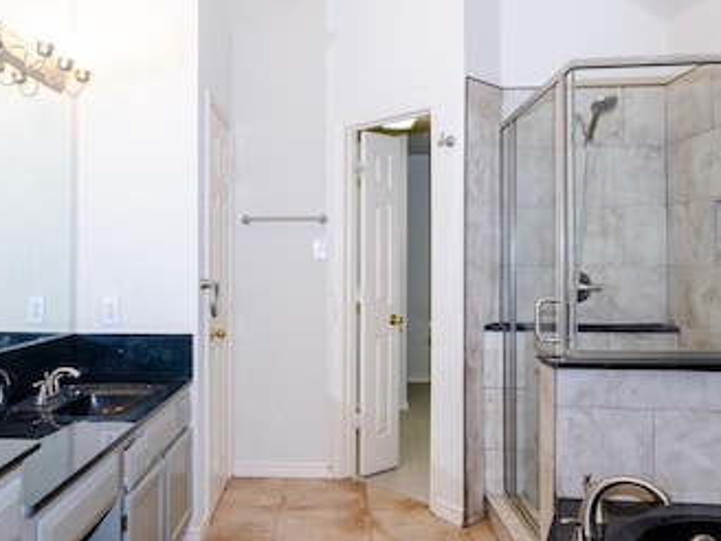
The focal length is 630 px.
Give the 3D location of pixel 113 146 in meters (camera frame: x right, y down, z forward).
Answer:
(-1.12, -0.56, 2.72)

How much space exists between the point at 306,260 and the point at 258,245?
0.30 metres

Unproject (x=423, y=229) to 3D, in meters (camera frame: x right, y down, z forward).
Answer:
(0.57, -0.40, 6.27)

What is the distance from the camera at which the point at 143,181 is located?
2.73 meters

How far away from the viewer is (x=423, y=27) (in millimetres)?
3236

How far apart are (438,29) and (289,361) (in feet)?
6.41

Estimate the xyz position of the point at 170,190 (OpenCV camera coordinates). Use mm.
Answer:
(-854, -359, 2726)

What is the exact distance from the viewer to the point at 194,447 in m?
2.84

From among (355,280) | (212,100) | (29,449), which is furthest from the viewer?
(355,280)

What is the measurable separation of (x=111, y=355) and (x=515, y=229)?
1.95 meters

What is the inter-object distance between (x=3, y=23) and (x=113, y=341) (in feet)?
4.50

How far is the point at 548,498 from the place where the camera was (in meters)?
2.30

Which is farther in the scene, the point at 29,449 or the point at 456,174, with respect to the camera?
the point at 456,174

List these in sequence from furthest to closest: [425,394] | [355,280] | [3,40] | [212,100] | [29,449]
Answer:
[425,394]
[355,280]
[212,100]
[3,40]
[29,449]

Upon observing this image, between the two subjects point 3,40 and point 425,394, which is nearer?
point 3,40

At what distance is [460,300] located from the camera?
10.4 feet

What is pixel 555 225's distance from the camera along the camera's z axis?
2.64 metres

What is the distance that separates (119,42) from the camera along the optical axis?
8.92ft

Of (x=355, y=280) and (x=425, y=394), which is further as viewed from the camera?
(x=425, y=394)

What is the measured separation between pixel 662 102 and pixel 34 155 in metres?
2.75

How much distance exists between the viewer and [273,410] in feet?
12.1

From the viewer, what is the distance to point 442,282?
322cm

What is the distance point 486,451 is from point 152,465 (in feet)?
5.56
